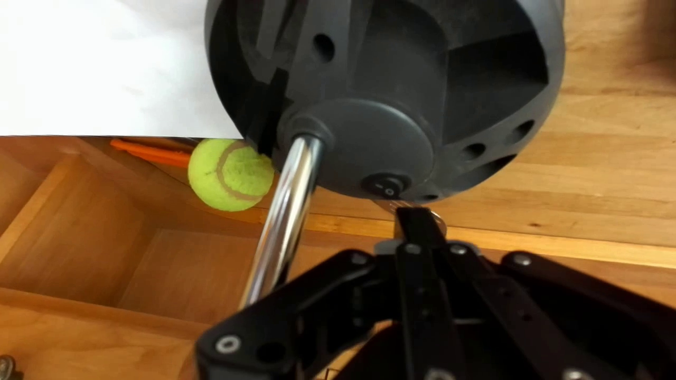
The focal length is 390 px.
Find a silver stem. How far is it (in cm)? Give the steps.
Location: (278, 243)
Edge pixels: (266, 219), (301, 230)
Size in the image = sqrt((301 - 266)**2 + (230 - 219)**2) = 37 px
Physical size ~ 1.2 cm
Distance = focal length * physical size / size in the image = 390 * 1.2 / 37 = 12.6 cm
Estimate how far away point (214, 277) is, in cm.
43.3
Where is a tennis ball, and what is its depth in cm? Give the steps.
Location: (231, 172)
Edge pixels: (193, 151), (262, 197)
Size in the image = sqrt((262 - 193)**2 + (197 - 151)**2) = 83 px
Physical size ~ 5.9 cm
Distance = focal length * physical size / size in the image = 390 * 5.9 / 83 = 27.7 cm
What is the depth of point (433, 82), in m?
0.145
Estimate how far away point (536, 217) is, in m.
0.325
